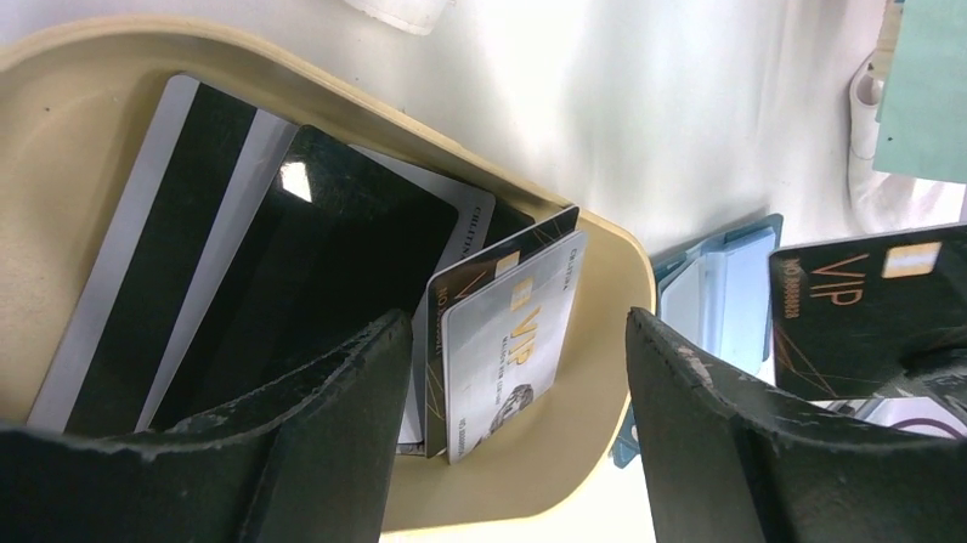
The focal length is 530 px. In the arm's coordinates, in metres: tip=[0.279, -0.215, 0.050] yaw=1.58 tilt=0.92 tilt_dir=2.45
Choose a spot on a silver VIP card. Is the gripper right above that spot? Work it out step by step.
Silver VIP card: pixel (505, 324)
Spot straight below the gripper: (507, 315)
Error right in the image: about 0.002 m
Error up in the image: about -0.004 m
Image right, in the arm's axes = (cos(yaw), sin(yaw)) = (cos(1.58), sin(1.58)) = (-0.009, 1.000)
Image up, in the arm's axes = (-sin(yaw), cos(yaw)) = (-1.000, -0.009)
Move = error right * image right + error up * image up = 0.002 * (-0.009, 1.000) + (-0.004) * (-1.000, -0.009) = (0.004, 0.002) m
Target = tip + move = (0.279, -0.215) + (0.004, 0.002) = (0.283, -0.213) m
Length of the move = sqrt(0.004^2 + 0.002^2) = 0.004 m
Lined up (within 0.02 m)? 0.004 < 0.02, so yes
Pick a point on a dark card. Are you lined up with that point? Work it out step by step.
Dark card: pixel (884, 299)
Spot straight below the gripper: (507, 315)
Error right in the image: about 0.042 m
Error up in the image: about 0.017 m
Image right, in the arm's axes = (cos(yaw), sin(yaw)) = (cos(1.58), sin(1.58)) = (-0.009, 1.000)
Image up, in the arm's axes = (-sin(yaw), cos(yaw)) = (-1.000, -0.009)
Move = error right * image right + error up * image up = 0.042 * (-0.009, 1.000) + 0.017 * (-1.000, -0.009) = (-0.017, 0.042) m
Target = tip + move = (0.279, -0.215) + (-0.017, 0.042) = (0.262, -0.173) m
Length of the move = sqrt((-0.017)^2 + 0.042^2) = 0.045 m
Lined up (within 0.02 m)? 0.045 >= 0.02, so no
